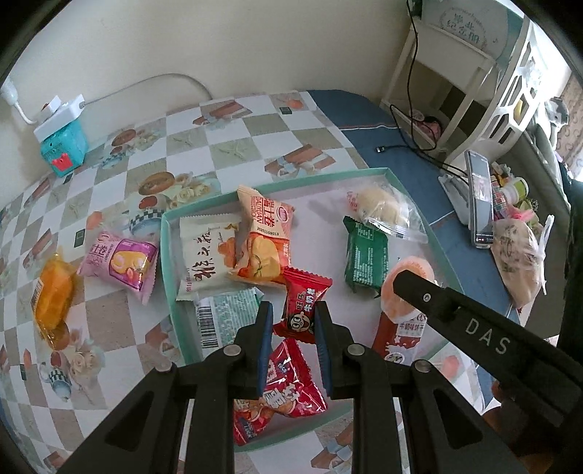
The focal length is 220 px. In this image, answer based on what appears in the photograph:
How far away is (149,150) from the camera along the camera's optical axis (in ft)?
0.920

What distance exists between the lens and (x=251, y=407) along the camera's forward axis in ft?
0.425

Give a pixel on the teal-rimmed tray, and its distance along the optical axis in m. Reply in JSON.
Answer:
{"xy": [165, 256], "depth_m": 0.188}

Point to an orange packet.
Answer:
(52,291)

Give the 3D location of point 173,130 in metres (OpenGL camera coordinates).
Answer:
(-0.200, 0.206, -0.305)

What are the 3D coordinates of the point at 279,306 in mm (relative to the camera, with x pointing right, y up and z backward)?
(-11, -52, -207)

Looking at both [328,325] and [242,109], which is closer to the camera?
[328,325]

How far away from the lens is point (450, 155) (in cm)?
33.8

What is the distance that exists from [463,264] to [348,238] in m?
0.206

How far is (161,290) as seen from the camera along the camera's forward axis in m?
0.198

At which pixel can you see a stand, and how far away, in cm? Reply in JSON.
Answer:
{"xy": [453, 193], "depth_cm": 33.4}

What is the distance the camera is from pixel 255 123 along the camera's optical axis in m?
0.332

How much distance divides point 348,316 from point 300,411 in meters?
0.105

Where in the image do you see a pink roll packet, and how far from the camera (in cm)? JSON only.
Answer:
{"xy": [120, 260], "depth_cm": 16.7}

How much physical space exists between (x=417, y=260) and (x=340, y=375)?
0.116 m

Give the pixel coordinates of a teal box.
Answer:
[63,146]

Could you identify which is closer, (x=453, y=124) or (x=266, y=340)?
(x=266, y=340)

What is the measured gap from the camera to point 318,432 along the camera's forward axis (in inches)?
6.22

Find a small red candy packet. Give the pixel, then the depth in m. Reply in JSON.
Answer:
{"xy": [304, 306], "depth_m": 0.122}

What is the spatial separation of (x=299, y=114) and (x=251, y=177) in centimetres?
19.1

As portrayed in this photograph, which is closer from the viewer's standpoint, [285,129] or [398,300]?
[398,300]

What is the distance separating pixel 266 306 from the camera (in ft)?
0.369

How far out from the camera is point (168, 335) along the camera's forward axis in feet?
0.592
